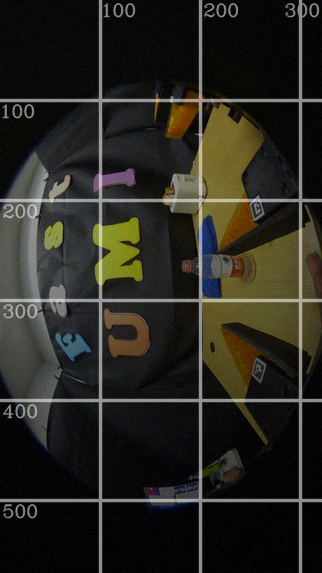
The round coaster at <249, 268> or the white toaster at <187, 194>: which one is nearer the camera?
The round coaster.
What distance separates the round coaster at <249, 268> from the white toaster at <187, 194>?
15.5 in.
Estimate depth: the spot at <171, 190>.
20.0 in.
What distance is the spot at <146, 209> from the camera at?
24.1 in.
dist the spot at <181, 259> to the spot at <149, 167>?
23.4 in.
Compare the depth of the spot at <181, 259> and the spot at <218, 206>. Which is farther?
The spot at <181, 259>.
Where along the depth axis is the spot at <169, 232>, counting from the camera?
24.8 in.
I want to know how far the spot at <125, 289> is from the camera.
25.2 in.
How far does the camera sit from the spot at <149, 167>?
23.9 in.
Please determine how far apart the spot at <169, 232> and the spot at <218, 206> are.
11.8 in.
